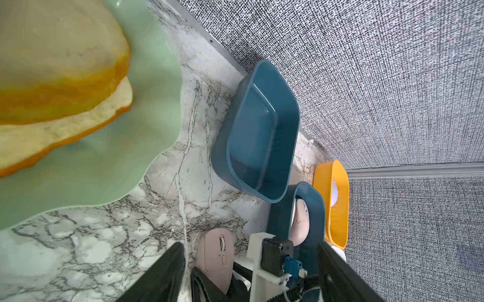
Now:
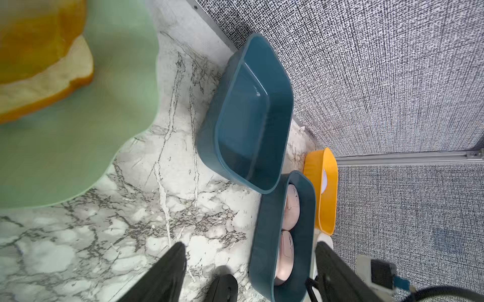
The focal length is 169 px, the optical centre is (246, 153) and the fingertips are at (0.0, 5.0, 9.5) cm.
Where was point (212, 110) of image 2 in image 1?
[224, 128]
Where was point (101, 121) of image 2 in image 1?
[137, 140]
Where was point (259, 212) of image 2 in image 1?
[269, 222]
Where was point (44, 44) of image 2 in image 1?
[104, 86]
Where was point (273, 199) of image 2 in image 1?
[281, 210]
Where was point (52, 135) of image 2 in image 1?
[101, 152]
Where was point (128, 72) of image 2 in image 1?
[158, 100]
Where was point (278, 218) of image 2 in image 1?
[287, 227]
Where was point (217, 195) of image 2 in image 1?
[229, 204]
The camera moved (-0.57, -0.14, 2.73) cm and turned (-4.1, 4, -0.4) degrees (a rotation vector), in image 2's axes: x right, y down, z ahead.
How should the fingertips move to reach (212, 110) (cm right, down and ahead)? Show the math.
Match in image 1: (224, 128)
Lens distortion: small
With the camera's turn undone = (224, 128) rotated by (4.1, -4, 0.4) degrees = (212, 115)
Shift in y = 115 − 110 = 5 px, too small to triangulate
Estimated depth ≈ 23.8 cm
Right of the camera ≈ -4.8 cm
Down from the camera ≈ -5.7 cm
From the fingertips = (right, down, depth) − fingertips = (-4.8, -5.7, 23.8) − (0.0, 5.0, 9.5) = (-4.8, -10.7, 14.3) cm
Would the fingertips close on that exact spot? no
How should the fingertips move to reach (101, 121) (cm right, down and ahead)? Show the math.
Match in image 1: (137, 140)
Lens distortion: small
With the camera's turn undone = (137, 140) rotated by (4.1, -4, 0.4) degrees = (119, 126)
Shift in x = 119 − 101 = 18 px
Pixels from centre = 119 − 246 = -127 px
Depth = (focal length × move right − pixels from centre × move ahead) ÷ shift = (169 × (-0.57) − (-127) × 2.73) ÷ 18 = (-96.33 − (-346.71)) ÷ 18 = 250.38 ÷ 18 = 13.9 cm
Right of the camera ≈ -12.0 cm
Down from the camera ≈ -2.5 cm
From the fingertips = (right, down, depth) − fingertips = (-12.0, -2.5, 13.9) − (0.0, 5.0, 9.5) = (-12.0, -7.5, 4.4) cm
Would the fingertips close on that exact spot? no
